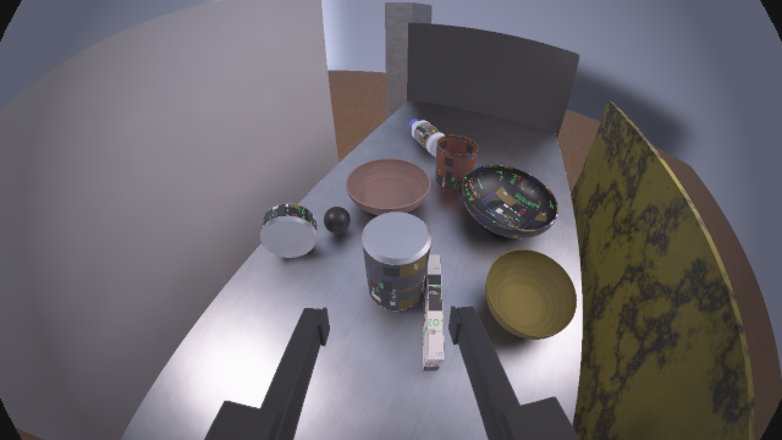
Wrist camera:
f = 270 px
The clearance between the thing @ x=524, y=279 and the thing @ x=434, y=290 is 57 mm.
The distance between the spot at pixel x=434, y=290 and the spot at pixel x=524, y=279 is 154 mm.
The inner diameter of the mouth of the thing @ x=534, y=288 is 129 mm.
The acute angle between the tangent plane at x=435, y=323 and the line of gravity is 90 degrees.
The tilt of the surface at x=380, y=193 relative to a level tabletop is 0 degrees.
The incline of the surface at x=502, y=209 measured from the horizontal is 0 degrees.
